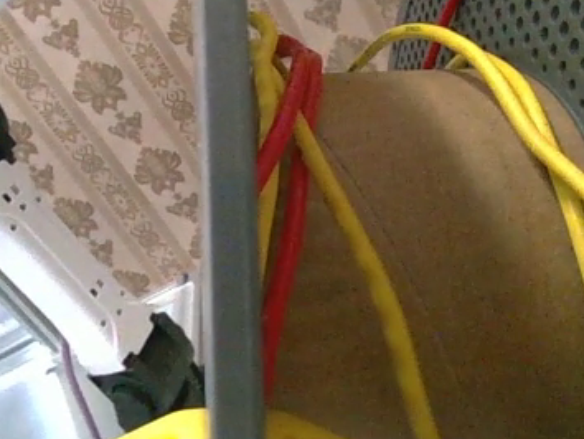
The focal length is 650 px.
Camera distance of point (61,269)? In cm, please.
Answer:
49.3 cm.
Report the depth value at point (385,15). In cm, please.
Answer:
77.4 cm.
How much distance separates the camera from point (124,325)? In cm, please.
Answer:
53.5 cm.
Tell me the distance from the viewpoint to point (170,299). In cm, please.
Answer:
88.5 cm.
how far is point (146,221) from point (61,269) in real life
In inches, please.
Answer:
15.2 in.
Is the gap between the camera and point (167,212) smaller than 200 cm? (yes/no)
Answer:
Yes.
